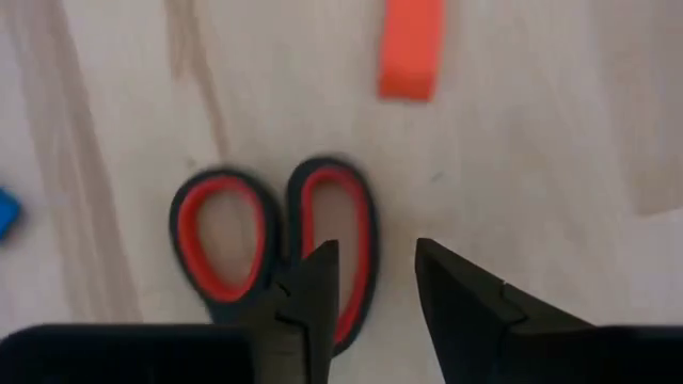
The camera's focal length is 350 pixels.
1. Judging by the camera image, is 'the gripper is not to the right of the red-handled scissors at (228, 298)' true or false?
false
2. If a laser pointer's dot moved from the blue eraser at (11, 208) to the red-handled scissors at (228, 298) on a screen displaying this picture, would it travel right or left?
right
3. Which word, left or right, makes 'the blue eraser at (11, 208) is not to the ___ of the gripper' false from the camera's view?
left
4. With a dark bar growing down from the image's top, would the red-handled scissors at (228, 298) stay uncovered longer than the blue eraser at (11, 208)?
yes
